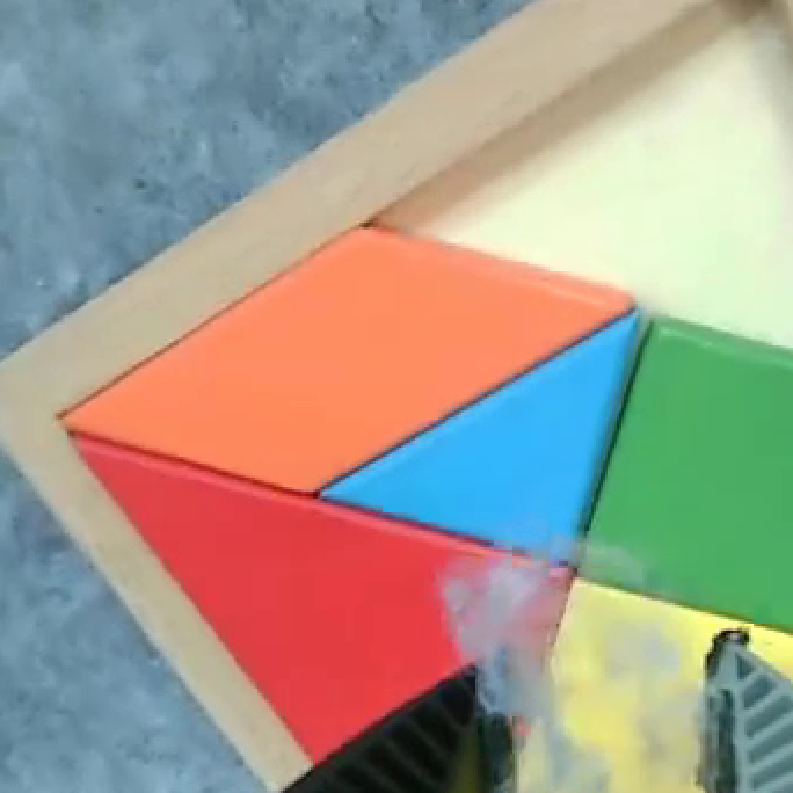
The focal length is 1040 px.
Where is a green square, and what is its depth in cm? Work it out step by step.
Pixel: (759, 455)
Edges: (719, 613), (789, 351)
Size in the image = √((789 - 719)² + (613 - 351)²) = 271 px
Real size ≈ 3.5 cm
Depth = focal length · real size / size in the image = 1040 · 3.5 / 271 = 13.4 cm
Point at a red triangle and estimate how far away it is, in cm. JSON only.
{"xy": [321, 594], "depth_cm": 14.1}
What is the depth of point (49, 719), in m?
0.161
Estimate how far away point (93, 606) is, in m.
0.154
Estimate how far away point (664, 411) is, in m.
0.129
